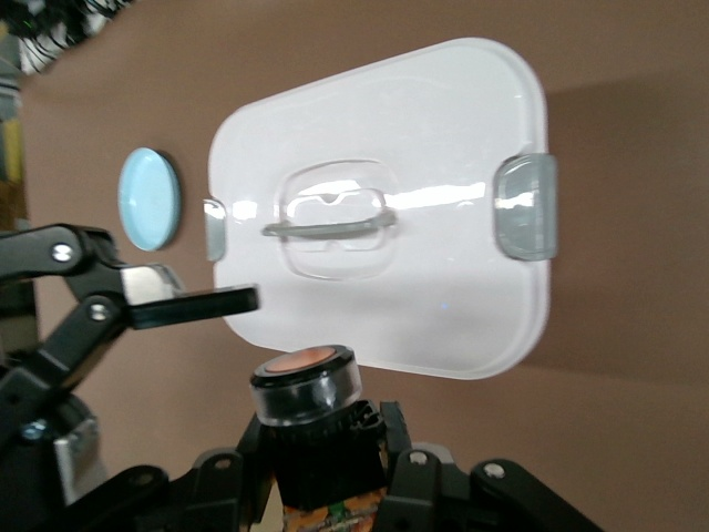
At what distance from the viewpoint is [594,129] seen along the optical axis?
376 mm

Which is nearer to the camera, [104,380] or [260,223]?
[260,223]

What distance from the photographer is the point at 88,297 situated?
0.202 meters

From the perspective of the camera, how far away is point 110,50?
0.854m

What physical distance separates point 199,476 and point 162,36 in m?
0.840

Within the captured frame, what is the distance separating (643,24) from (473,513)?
1.357ft

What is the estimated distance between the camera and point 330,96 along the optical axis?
35.0 cm

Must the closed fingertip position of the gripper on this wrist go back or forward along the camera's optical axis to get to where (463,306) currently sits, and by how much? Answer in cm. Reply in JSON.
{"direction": "forward", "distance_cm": 13.3}

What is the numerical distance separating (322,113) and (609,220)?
266mm

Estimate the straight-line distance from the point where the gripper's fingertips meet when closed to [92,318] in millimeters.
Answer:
125

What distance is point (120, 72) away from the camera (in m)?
0.837

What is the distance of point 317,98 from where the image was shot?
0.358 meters

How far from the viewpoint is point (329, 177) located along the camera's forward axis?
36.2 centimetres

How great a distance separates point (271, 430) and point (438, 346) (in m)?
0.193

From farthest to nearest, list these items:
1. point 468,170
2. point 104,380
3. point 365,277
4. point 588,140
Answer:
1. point 104,380
2. point 588,140
3. point 365,277
4. point 468,170

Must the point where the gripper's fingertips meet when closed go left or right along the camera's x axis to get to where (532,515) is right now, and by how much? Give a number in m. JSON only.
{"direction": "right", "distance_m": 0.048}

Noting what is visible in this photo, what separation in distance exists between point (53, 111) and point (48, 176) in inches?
6.47

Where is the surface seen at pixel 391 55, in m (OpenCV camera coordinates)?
(0.039, -0.242, 0.488)

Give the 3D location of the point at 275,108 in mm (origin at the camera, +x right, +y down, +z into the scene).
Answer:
(-74, -145, 387)

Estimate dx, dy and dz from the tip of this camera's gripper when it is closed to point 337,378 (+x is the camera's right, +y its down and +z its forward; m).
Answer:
(0.005, -0.027, -0.036)

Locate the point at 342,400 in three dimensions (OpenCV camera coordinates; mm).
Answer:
(-4, 40, 128)

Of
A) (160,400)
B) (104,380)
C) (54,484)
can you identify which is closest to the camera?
(54,484)

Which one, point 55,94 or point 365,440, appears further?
point 55,94

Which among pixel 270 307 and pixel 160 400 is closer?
pixel 270 307

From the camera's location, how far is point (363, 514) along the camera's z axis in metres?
0.125

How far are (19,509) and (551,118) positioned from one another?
45.8cm

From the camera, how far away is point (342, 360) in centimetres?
13.2
